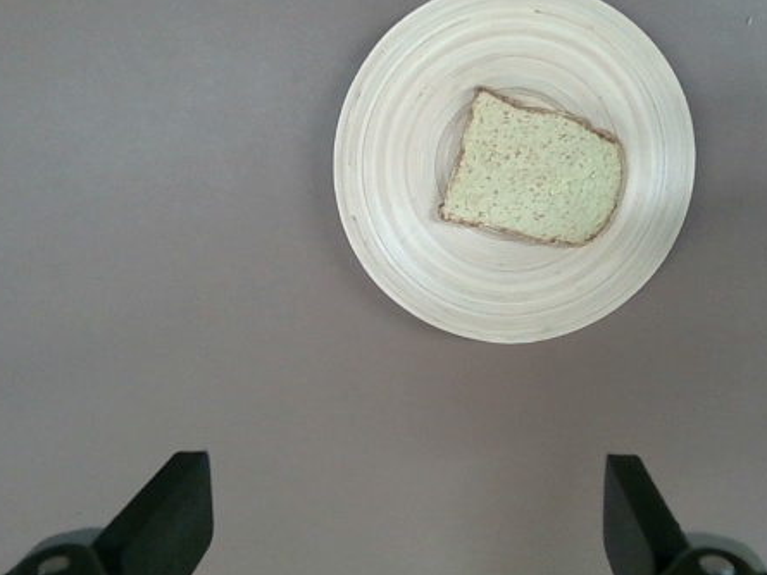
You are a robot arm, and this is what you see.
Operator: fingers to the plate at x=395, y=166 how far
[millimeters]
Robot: 428 mm
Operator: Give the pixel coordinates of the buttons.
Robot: No buttons in view, so I can't say.
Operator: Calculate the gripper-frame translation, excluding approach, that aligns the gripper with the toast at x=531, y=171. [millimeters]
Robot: right by 79 mm and up by 86 mm
